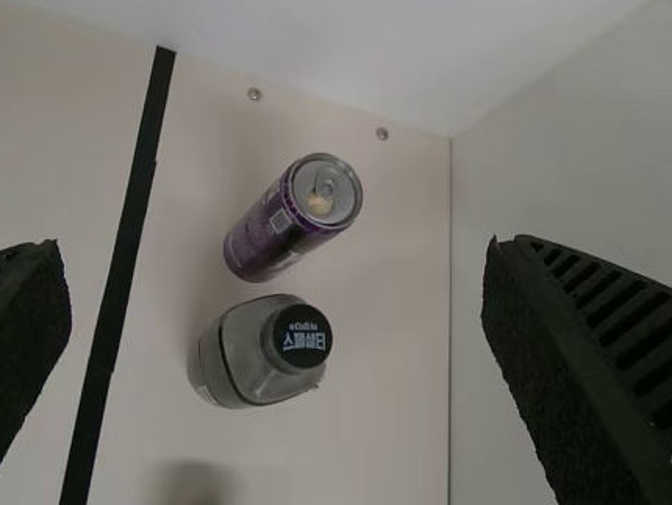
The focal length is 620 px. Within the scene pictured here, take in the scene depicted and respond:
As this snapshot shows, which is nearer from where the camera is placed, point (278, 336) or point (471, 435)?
point (278, 336)

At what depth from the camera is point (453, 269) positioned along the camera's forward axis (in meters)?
0.618

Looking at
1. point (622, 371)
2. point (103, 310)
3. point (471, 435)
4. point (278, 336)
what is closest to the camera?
point (622, 371)

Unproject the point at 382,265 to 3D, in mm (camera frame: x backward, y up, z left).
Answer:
(-590, -11, -44)

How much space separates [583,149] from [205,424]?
14.49 inches

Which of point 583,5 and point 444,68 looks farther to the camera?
point 444,68

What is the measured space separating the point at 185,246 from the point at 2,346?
429 millimetres

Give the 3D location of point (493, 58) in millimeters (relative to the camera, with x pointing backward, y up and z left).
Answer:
(-543, 173, -140)

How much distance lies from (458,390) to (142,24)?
434mm

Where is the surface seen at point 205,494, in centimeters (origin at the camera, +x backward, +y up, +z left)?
(-46.6, -18.1, 9.8)

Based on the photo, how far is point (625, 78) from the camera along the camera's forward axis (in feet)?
1.520

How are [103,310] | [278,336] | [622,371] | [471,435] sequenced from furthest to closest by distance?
[471,435]
[103,310]
[278,336]
[622,371]

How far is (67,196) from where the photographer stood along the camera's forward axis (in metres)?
0.479

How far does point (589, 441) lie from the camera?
75 mm

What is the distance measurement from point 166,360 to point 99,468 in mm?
88

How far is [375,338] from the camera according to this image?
0.565 m

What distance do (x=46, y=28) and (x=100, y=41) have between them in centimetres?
4.5

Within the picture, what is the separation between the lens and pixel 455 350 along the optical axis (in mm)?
590

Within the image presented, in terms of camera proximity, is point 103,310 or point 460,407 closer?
point 103,310

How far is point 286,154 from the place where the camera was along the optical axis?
1.894 ft

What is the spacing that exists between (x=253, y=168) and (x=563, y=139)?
0.885ft

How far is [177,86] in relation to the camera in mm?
547

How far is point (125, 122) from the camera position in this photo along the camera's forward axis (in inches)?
20.32
